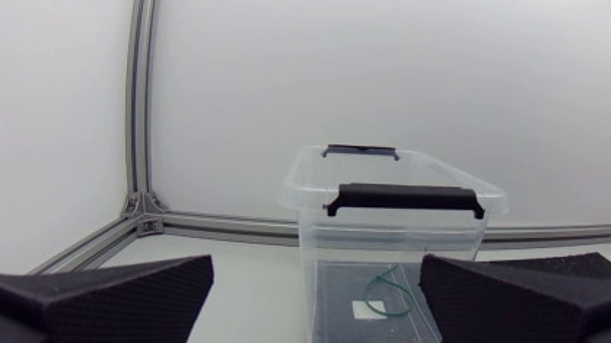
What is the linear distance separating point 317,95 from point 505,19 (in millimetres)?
431

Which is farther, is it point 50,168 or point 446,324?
point 50,168

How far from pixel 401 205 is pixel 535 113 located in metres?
0.564

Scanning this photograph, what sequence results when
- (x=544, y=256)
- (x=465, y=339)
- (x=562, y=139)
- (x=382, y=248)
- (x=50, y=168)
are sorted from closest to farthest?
(x=465, y=339), (x=382, y=248), (x=50, y=168), (x=544, y=256), (x=562, y=139)

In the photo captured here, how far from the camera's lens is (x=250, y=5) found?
0.578 m

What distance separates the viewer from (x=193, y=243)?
1.927 feet

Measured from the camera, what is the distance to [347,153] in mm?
500

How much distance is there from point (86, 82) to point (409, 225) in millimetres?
531

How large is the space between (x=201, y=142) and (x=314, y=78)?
252 mm

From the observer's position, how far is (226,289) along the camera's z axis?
0.433m

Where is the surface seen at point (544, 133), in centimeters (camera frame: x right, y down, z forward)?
(51.7, -8.4, 57.8)

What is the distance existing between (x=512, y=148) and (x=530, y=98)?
0.380ft

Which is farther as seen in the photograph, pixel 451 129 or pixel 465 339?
pixel 451 129

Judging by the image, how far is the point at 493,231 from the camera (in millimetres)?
590

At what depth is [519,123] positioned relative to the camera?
22.80 inches

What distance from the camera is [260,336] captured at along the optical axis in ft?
1.106

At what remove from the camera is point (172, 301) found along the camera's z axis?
0.254 feet

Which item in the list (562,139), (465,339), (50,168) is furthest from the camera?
(562,139)

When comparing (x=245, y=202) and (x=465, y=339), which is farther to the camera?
(x=245, y=202)

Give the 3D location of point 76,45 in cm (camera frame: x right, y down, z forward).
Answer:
(-36.9, -20.1, 41.0)

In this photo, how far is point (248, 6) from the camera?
22.79 inches

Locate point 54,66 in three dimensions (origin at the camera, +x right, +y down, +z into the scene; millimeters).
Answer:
(-374, -157, 369)

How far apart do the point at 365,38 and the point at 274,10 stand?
0.590 ft
